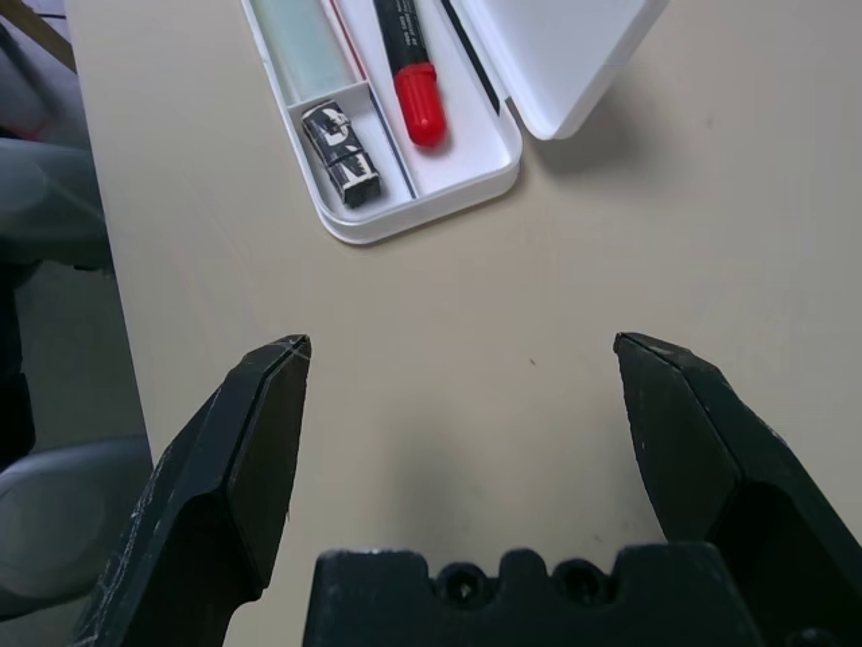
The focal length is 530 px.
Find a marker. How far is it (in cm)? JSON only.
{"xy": [414, 74], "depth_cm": 21.8}
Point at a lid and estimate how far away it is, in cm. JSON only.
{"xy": [558, 53], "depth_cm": 18.7}
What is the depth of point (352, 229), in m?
0.204
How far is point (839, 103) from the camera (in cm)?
21.7
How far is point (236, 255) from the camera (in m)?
0.211
